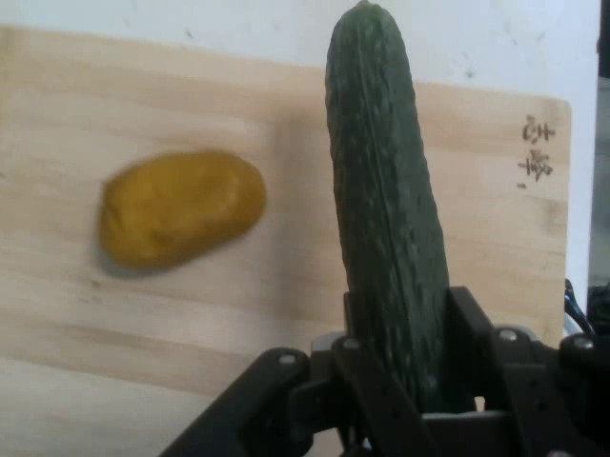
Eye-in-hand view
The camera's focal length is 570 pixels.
The real width of the potato seen at column 172, row 207 is roughly 0.056 m.
From the camera's viewpoint, the closer of the cucumber seen at column 391, row 232 and the potato seen at column 172, row 207 is the cucumber.
The overall length of the potato seen at column 172, row 207 works out to 0.090 m.
